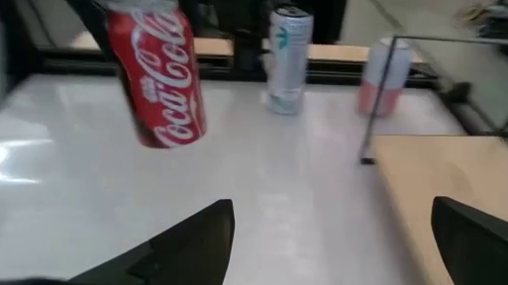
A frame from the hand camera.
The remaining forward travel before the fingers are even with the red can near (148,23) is 15 centimetres.
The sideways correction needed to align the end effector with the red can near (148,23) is 12 centimetres to the left.
